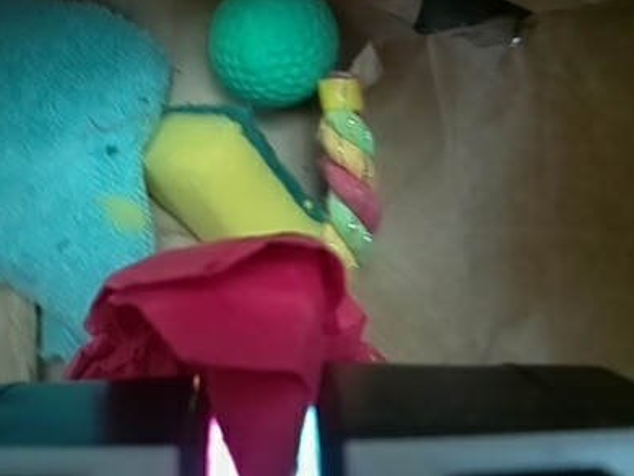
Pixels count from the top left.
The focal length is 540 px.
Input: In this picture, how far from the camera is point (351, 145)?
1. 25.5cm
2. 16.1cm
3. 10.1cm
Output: 2
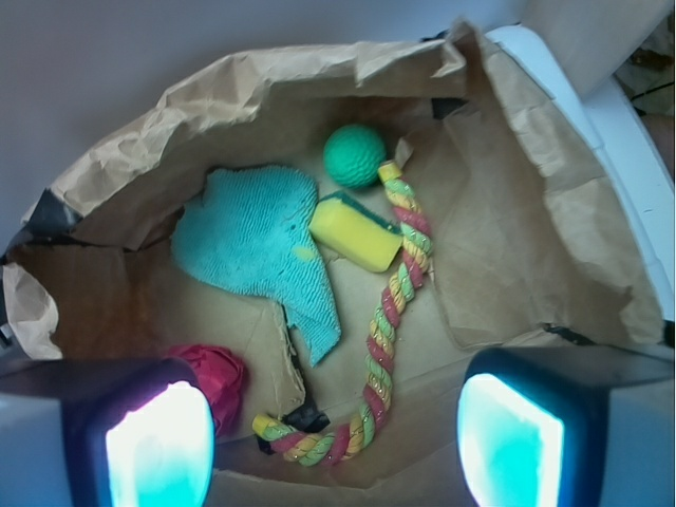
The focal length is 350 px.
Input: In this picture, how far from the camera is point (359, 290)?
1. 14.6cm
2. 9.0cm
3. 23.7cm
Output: 3
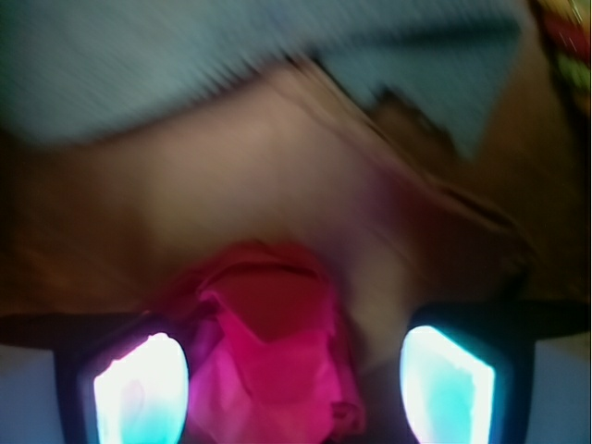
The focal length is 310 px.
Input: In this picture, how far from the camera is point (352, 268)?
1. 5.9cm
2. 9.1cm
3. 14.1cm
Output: 2
